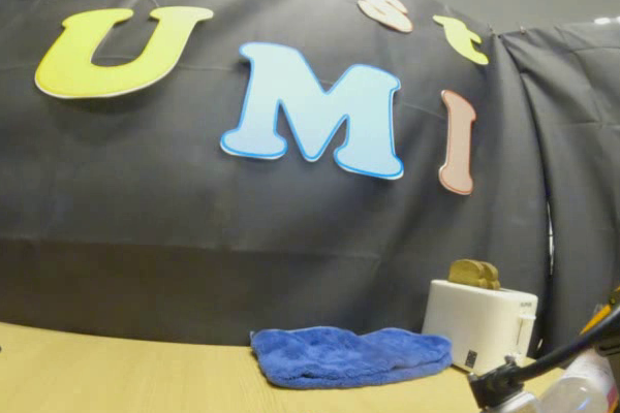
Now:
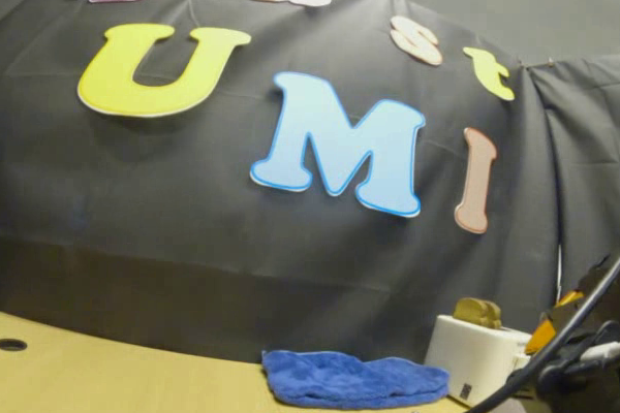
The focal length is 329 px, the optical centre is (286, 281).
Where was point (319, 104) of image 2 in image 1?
[289, 72]
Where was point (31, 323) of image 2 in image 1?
[5, 326]
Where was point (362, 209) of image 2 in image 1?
[342, 173]
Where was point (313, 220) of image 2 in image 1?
[291, 188]
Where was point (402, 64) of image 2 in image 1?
[372, 32]
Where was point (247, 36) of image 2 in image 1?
[209, 12]
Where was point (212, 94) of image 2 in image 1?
[175, 69]
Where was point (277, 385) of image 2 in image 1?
[269, 367]
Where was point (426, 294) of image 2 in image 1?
[416, 259]
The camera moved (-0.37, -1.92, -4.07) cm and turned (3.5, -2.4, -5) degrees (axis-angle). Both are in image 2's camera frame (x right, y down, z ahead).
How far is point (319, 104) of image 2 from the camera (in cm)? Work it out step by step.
In image 1: (289, 72)
Lens distortion: too large to triangulate
Depth ≈ 65.5 cm
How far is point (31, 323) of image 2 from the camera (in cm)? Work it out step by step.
In image 1: (5, 326)
Lens distortion: too large to triangulate
Depth ≈ 53.5 cm
